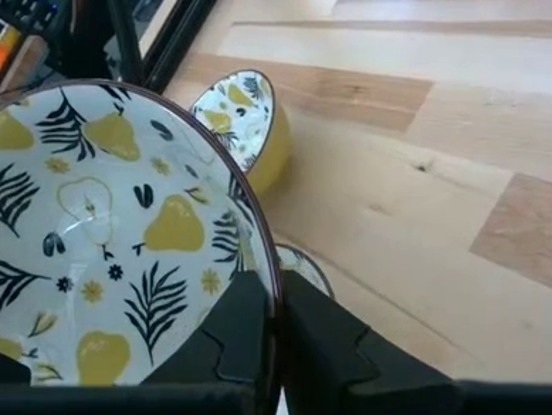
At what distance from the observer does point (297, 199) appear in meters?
0.341

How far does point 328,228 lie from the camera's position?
1.013 feet

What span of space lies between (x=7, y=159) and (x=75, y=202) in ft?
0.076

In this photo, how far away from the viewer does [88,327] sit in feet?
0.449

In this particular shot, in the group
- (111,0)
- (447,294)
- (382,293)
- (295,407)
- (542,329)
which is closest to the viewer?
(295,407)

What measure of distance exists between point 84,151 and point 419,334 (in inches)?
7.34

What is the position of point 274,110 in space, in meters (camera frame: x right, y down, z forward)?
(-0.002, -0.065, 0.308)

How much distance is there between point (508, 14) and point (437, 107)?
0.215 feet

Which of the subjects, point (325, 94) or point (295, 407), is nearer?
point (295, 407)

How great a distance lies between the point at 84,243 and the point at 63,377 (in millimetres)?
41

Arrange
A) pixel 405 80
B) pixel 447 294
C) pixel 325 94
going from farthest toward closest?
pixel 325 94 → pixel 405 80 → pixel 447 294

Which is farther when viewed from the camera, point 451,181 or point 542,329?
point 451,181

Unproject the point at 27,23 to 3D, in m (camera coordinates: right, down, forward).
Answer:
(-1.003, -0.743, 1.759)

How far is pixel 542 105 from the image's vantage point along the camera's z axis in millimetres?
248

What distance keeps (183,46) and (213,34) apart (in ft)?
0.164

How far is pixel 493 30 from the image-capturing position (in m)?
0.288

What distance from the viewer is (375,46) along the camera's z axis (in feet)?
1.160

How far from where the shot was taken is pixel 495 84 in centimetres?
27.2

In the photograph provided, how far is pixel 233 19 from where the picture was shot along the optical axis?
540mm

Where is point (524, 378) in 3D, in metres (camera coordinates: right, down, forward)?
(0.104, 0.072, 0.202)

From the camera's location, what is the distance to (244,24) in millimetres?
515

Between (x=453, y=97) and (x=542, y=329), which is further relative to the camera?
(x=453, y=97)

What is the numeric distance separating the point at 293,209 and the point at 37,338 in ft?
0.737
